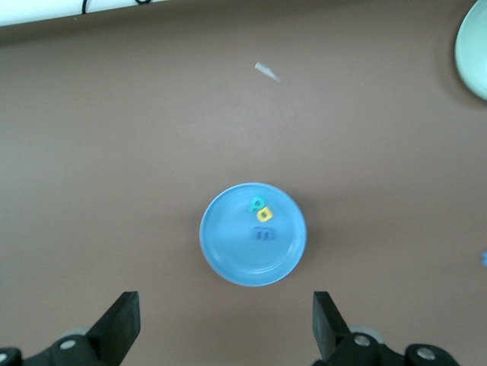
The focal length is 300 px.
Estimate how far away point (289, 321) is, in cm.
58.9
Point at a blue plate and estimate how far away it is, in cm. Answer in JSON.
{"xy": [253, 230], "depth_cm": 56.6}
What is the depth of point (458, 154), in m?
0.54
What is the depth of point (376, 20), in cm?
52.4
